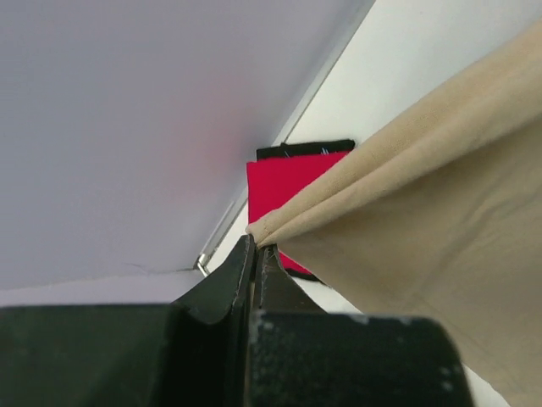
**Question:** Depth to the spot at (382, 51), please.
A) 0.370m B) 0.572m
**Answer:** B

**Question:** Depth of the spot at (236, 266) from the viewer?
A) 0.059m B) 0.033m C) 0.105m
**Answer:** C

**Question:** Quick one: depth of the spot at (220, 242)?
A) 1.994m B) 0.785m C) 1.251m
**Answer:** B

